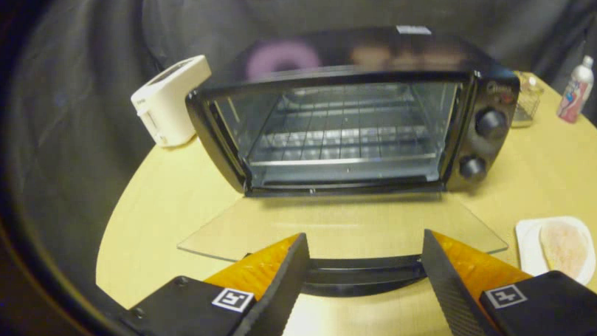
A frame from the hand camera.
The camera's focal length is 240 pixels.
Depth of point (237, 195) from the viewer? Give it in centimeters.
36.8
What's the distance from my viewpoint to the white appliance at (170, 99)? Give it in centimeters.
43.3
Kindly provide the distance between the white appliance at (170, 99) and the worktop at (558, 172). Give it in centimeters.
74.5
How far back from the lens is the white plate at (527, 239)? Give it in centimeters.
18.0
